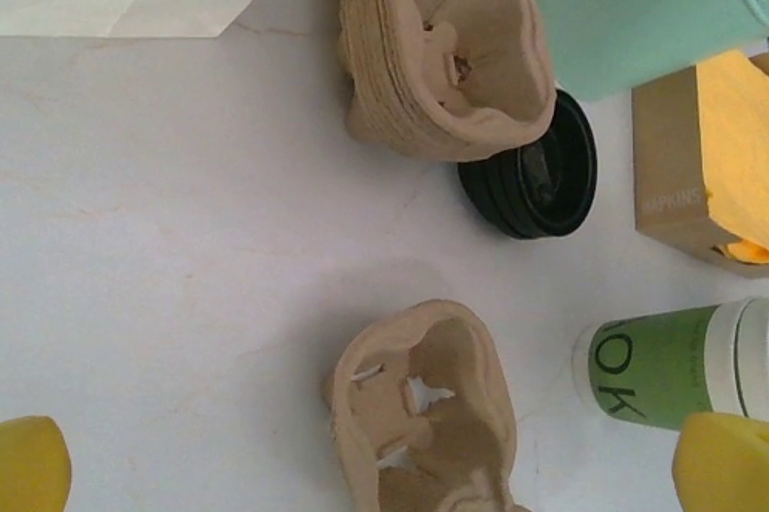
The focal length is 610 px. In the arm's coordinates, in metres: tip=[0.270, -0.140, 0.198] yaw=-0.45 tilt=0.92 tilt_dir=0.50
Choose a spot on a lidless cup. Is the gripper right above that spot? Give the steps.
Lidless cup: pixel (700, 368)
Spot straight below the gripper: (84, 405)
Error right in the picture ≈ 0.298 m
Error up in the picture ≈ 0.013 m
Picture right, in the arm's axes = (cos(yaw), sin(yaw)) = (cos(-0.45), sin(-0.45)) = (0.900, -0.435)
Picture up, in the arm's axes = (-sin(yaw), cos(yaw)) = (0.435, 0.900)
Move = error right × picture right + error up × picture up = 0.298 × (0.900, -0.435) + 0.013 × (0.435, 0.900) = (0.274, -0.118) m
Goal = tip + move = (0.270, -0.140) + (0.274, -0.118) = (0.544, -0.258) m
Distance to move = √(0.274² + (-0.118)²) = 0.298 m
Lined up (within 0.02 m)? 0.298 ≥ 0.02, so no
